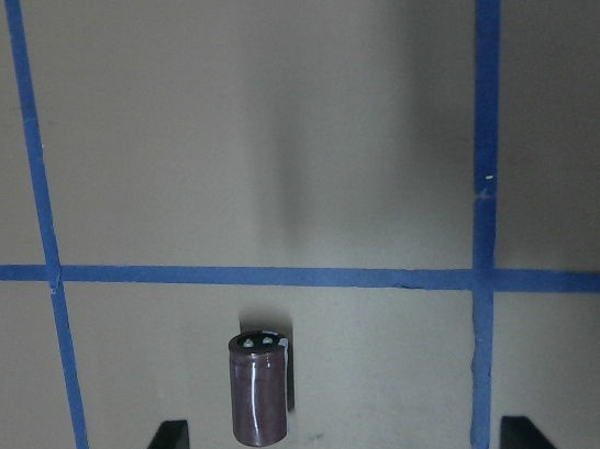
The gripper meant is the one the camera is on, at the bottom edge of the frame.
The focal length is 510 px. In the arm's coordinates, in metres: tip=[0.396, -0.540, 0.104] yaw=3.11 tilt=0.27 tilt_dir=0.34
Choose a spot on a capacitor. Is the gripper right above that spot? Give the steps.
Capacitor: at (257, 350)
Going straight down, the gripper lands at: (374, 325)
Offset right in the image ≈ -0.053 m
Offset up in the image ≈ -0.009 m
Image right, in the arm's axes = (cos(yaw), sin(yaw)) = (cos(3.11), sin(3.11)) = (-1.000, 0.032)
Image up, in the arm's axes = (-sin(yaw), cos(yaw)) = (-0.032, -1.000)
Move = offset right · image right + offset up · image up = -0.053 · (-1.000, 0.032) + (-0.009) · (-0.032, -1.000) = (0.053, 0.007) m
Target = tip + move = (0.396, -0.540) + (0.053, 0.007) = (0.449, -0.533) m
Length of the move = √(0.053² + 0.007²) = 0.053 m
Lined up (within 0.02 m)? 0.053 ≥ 0.02, so no
